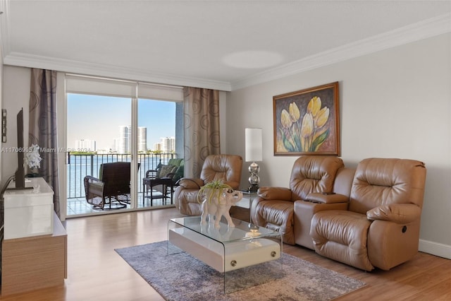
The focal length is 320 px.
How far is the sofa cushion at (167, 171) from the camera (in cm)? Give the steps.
Edge pixels: (157, 171), (175, 171)
True span ≈ 35.9 cm
Apparent span = 175 − 157 = 18 px
Depth = focal length × true span ÷ apparent span = 320 × 35.9 ÷ 18 = 638.2 cm
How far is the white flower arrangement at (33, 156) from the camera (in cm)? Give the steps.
Edge pixels: (33, 144), (33, 169)
True span ≈ 35.2 cm
Apparent span = 169 − 144 = 25 px
Depth = focal length × true span ÷ apparent span = 320 × 35.2 ÷ 25 = 450.6 cm
